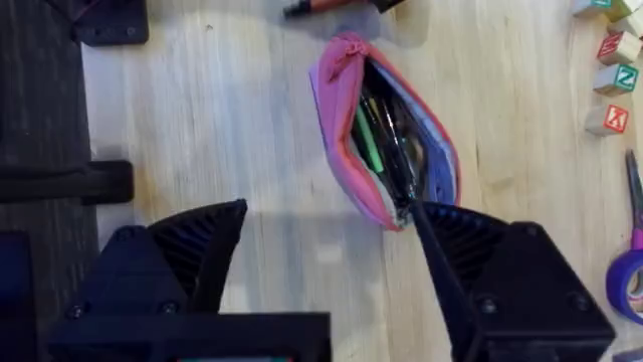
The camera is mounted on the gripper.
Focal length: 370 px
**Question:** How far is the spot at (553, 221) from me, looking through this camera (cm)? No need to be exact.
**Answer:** About 48 centimeters from the camera.

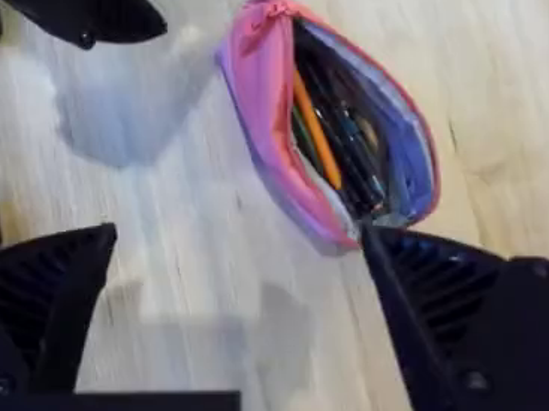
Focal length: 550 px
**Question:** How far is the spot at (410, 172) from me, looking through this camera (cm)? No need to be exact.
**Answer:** About 45 centimeters from the camera.

